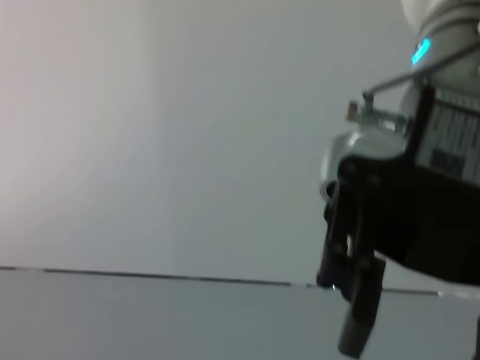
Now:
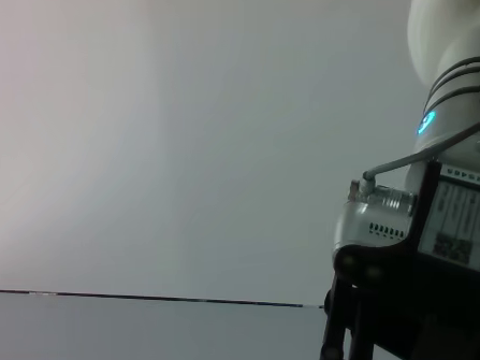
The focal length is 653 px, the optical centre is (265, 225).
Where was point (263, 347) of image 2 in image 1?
[253, 324]
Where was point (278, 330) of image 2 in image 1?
[268, 307]
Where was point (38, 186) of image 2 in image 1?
[25, 159]
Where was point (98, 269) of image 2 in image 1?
[86, 244]
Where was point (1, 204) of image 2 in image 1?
out of view
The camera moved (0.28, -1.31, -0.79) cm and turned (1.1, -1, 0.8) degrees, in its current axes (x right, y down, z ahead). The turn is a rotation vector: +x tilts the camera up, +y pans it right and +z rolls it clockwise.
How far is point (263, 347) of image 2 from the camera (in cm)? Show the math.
In image 1: (253, 324)
Lens distortion: small
Corrected for the turn = (253, 324) rotated by (-1.1, 1, -0.8) degrees = (266, 337)
Disparity in y = 337 - 347 = -10 px
Pixels from centre = 337 - 225 = 112 px
Depth = (focal length * move down - pixels from centre * move ahead) / disparity = (653 * (-1.31) - 112 * (-0.79)) / (-10) = (-855.43 - (-88.48)) / (-10) = -766.95 / (-10) = 76.7 cm
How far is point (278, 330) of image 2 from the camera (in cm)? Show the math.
In image 1: (268, 307)
Lens distortion: small
Corrected for the turn = (268, 307) rotated by (-1.1, 1, -0.8) degrees = (281, 320)
Disparity in y = 320 - 330 = -10 px
Pixels from centre = 320 - 225 = 95 px
Depth = (focal length * move down - pixels from centre * move ahead) / disparity = (653 * (-1.31) - 95 * (-0.79)) / (-10) = (-855.43 - (-75.05)) / (-10) = -780.38 / (-10) = 78.0 cm
